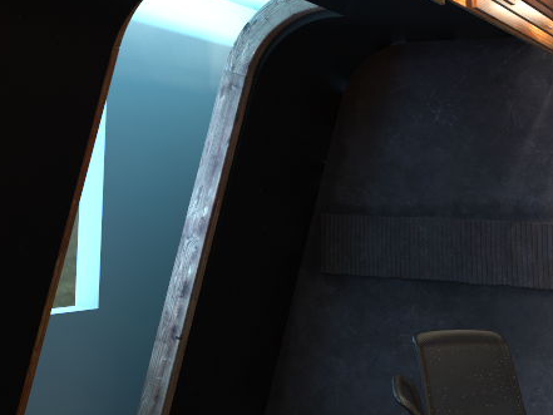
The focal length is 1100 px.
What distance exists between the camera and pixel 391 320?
28.8 ft

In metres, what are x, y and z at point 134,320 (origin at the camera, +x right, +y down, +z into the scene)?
(-1.05, 0.82, 8.49)

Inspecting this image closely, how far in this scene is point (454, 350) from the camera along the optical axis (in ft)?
19.5

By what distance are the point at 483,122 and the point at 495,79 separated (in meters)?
0.33

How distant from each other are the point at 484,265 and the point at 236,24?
120 inches

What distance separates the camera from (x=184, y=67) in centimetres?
906

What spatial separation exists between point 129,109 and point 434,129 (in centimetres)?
231

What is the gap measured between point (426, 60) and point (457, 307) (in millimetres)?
1808

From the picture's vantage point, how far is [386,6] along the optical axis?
6.88 m

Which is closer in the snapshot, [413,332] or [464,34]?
[464,34]

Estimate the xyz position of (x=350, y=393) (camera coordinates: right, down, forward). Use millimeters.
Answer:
(529, 1338, 8932)

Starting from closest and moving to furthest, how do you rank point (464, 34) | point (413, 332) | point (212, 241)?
point (212, 241)
point (464, 34)
point (413, 332)

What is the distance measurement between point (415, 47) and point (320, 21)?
4.79 ft

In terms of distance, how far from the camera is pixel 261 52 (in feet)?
24.6

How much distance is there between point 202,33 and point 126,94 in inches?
52.0

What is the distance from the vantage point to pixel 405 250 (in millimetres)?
8709

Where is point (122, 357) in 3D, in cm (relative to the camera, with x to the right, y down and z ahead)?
(-112, 106, 835)

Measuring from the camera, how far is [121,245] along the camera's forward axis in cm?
828

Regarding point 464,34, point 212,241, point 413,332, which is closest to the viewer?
point 212,241

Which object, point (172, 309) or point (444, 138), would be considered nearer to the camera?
point (172, 309)

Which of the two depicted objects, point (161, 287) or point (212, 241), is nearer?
point (212, 241)

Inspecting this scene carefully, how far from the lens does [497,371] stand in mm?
6025

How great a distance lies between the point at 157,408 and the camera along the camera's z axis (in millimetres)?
7735
